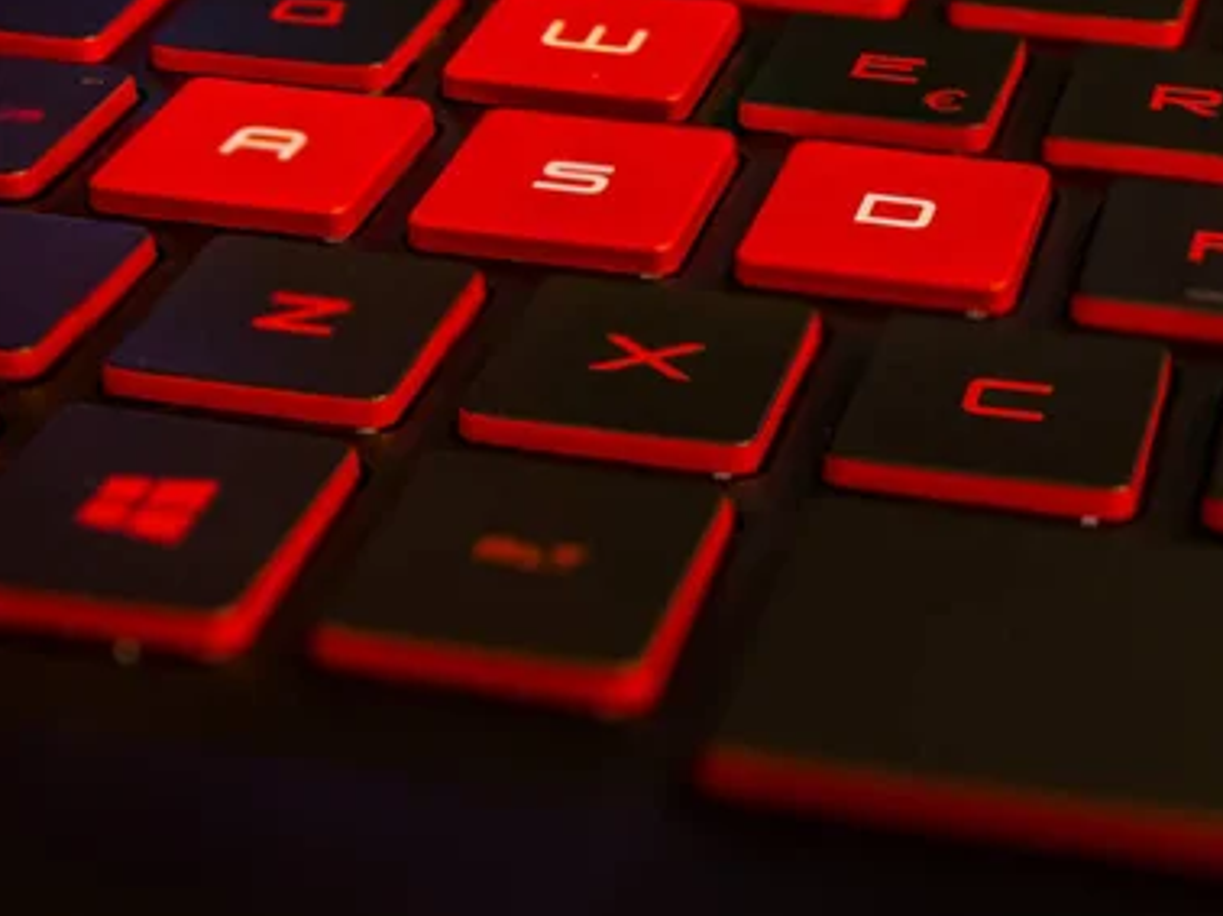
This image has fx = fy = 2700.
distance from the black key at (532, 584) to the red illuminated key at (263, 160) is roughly 0.04 m
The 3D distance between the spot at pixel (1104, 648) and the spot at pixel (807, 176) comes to 0.04 m.
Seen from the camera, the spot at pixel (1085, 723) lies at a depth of 0.12 m.
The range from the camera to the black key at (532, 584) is 0.12 m.
